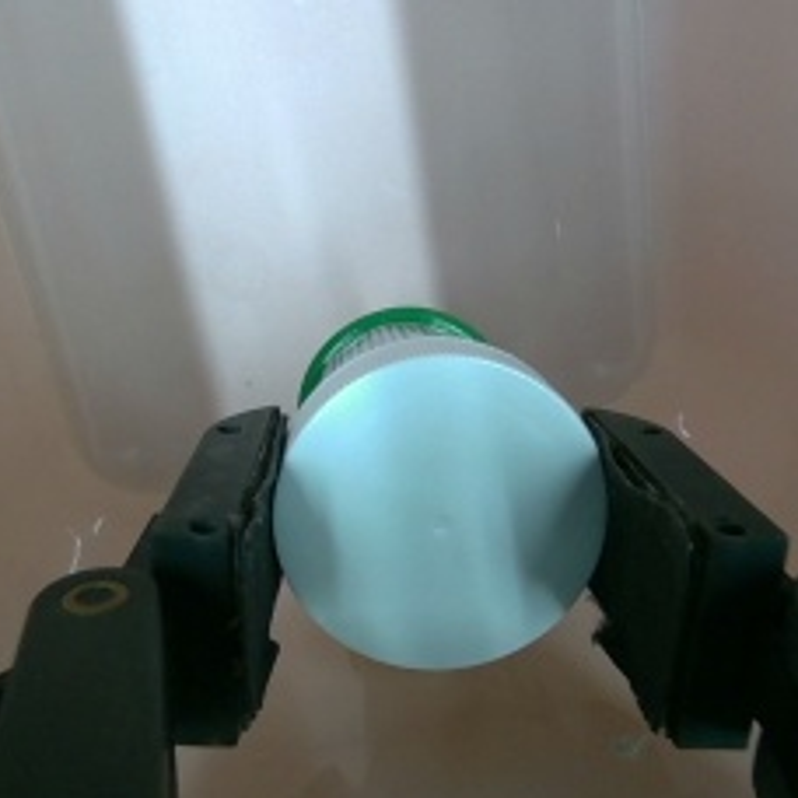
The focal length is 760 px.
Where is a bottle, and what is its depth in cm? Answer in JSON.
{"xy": [435, 509], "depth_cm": 7.6}
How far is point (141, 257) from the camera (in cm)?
17.1
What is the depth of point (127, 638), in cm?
6.3
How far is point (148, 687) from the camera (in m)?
0.057
